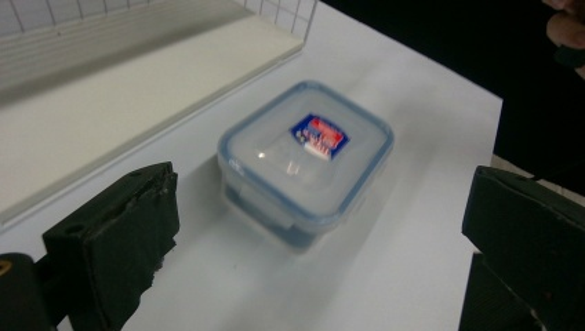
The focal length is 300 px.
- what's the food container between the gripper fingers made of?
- clear plastic
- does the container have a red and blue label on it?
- Yes, there's a red and blue label on top of it.
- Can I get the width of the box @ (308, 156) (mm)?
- 95 millimetres.
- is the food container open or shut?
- shut, lid on
